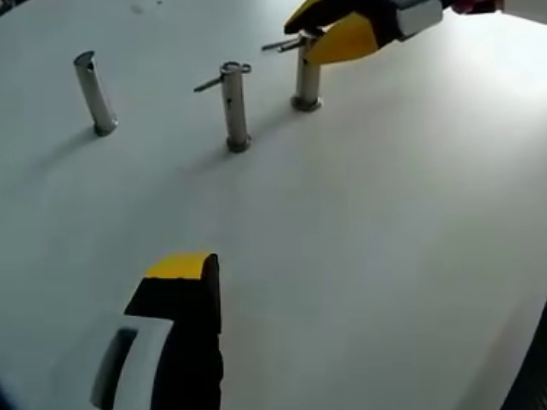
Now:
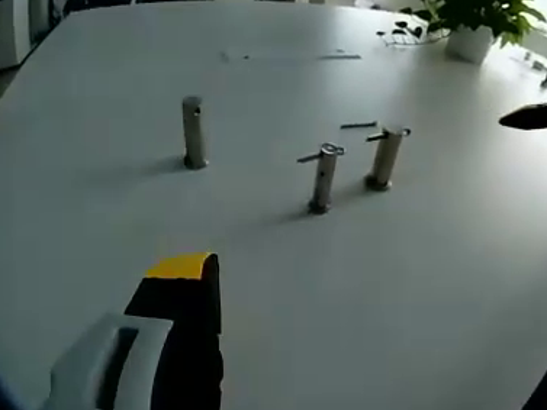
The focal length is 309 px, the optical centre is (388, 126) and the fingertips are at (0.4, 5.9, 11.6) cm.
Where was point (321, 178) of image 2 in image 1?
[230, 107]
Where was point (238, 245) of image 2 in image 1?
[157, 202]
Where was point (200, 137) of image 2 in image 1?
[101, 95]
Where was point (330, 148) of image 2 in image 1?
[231, 67]
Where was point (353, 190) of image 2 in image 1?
[278, 116]
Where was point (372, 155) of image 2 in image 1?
[294, 71]
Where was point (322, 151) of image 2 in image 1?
[223, 72]
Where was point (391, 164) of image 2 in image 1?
[316, 77]
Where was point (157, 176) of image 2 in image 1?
[69, 152]
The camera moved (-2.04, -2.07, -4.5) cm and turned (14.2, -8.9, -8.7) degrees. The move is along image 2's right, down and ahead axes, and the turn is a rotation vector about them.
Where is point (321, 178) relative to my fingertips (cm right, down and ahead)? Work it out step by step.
Match in image 1: (230, 107)
Lens distortion: too large to triangulate
Estimated depth ≈ 23.4 cm
Right of the camera ≈ -5.2 cm
Down from the camera ≈ 4.1 cm
From the fingertips = (right, down, depth) - fingertips = (-5.2, 4.1, 23.4) - (0.4, 5.9, 11.6) = (-5.6, -1.8, 11.8) cm
Between the fingers? no
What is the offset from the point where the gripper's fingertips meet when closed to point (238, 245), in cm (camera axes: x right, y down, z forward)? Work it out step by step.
Match in image 1: (157, 202)
Lens distortion: too large to triangulate
Estimated depth ≈ 19.6 cm
Right of the camera ≈ -11.1 cm
Down from the camera ≈ 8.8 cm
From the fingertips = (right, down, depth) - fingertips = (-11.1, 8.8, 19.6) - (0.4, 5.9, 11.6) = (-11.5, 2.9, 8.0) cm
Between the fingers? no
